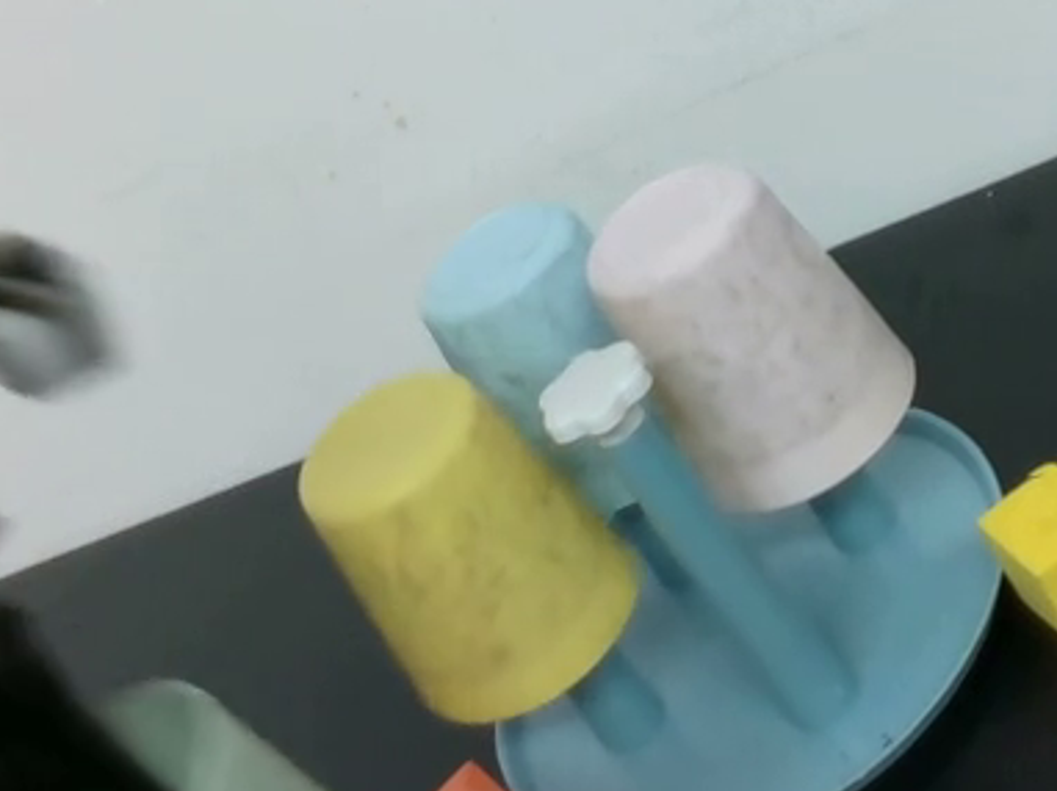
In the picture, if the pinkish cup at pixel 754,338 slid a little to the right, would the sideways gap between the pinkish cup at pixel 754,338 and the yellow cup at pixel 463,540 widen?

Yes.

Cropping steadily from the left border, which object starts losing pixels first: the yellow cup at pixel 463,540 or the pinkish cup at pixel 754,338?

The yellow cup.

If you scatter-plot the objects' pixel coordinates on matplotlib's default y-up axes without inverting them, which of the light blue cup at pixel 502,294 or the yellow cup at pixel 463,540 is plotted lower?

The light blue cup.

